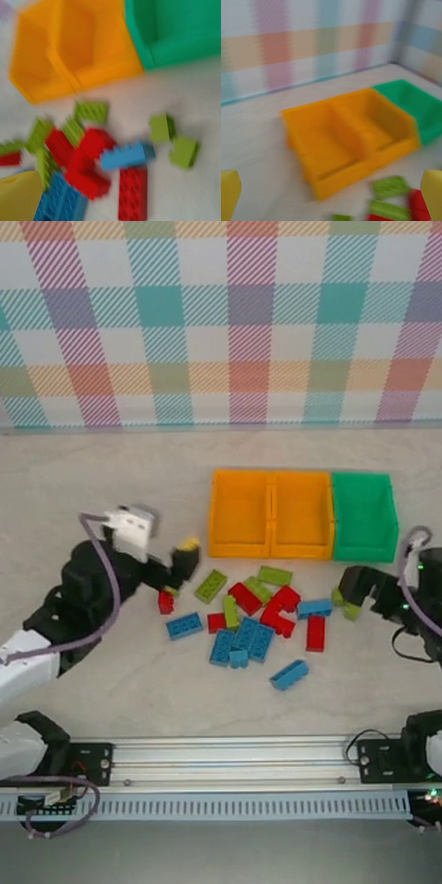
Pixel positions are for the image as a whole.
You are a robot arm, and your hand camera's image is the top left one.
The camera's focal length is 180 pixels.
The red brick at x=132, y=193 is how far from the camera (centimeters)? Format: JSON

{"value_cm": 21.5}

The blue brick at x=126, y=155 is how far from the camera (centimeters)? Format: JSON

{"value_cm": 21.7}

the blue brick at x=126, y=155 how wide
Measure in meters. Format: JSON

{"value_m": 0.026}

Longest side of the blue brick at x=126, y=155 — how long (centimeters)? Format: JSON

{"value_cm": 7.0}

